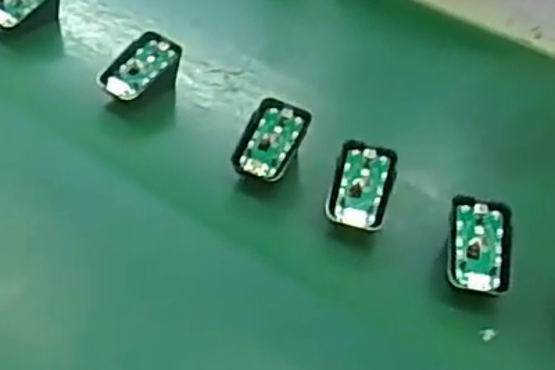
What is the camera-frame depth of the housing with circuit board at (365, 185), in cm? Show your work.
Opposite edges: (373, 146), (350, 228)
Real size across the view ~ 6.2 cm
Size in the image = sqrt((373 - 350)**2 + (228 - 146)**2) = 85 px
Focal length ~ 770 px
Distance = focal length * real size / size in the image = 770 * 6.2 / 85 = 56.2 cm
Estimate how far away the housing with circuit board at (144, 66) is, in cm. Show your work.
Opposite edges: (117, 100), (175, 42)
Real size across the view ~ 7.0 cm
Size in the image = sqrt((175 - 117)**2 + (100 - 42)**2) = 82 px
Distance = focal length * real size / size in the image = 770 * 7.0 / 82 = 65.7 cm
